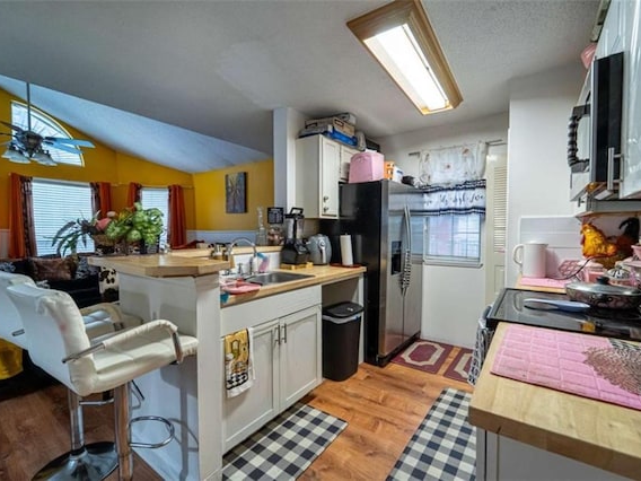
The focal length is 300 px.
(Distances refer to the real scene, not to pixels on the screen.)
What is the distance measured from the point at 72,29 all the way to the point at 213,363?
1.88 meters

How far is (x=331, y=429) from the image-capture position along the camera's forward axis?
1767 mm

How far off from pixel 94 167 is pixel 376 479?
7.20m

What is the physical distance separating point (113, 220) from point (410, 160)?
2.72m

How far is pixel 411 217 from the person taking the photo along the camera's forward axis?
2836 mm

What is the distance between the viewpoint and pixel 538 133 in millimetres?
2038

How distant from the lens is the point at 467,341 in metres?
2.88

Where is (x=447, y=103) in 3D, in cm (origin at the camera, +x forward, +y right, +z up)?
(241, 105, 113)

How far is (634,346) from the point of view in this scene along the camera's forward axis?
76 centimetres

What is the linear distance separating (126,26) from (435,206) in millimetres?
2736

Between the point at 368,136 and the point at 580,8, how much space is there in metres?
2.05

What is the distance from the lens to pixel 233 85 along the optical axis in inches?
87.7

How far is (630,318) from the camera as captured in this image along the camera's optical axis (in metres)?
0.99

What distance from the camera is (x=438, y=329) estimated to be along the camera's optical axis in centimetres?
306

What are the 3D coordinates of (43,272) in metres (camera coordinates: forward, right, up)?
(4.18, -3.73, -0.43)

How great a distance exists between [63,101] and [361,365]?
6.08m

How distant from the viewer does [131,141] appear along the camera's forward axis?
5.87m

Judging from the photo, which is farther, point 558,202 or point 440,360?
point 440,360

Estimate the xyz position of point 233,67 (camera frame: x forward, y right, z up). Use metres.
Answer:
(1.97, -0.57, 1.14)

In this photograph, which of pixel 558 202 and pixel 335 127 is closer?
pixel 558 202

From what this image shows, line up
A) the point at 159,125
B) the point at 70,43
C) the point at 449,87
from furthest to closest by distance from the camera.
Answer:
the point at 159,125, the point at 449,87, the point at 70,43

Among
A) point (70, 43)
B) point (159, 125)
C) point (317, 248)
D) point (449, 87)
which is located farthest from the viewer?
point (159, 125)

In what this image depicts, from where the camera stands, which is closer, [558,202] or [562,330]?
[562,330]
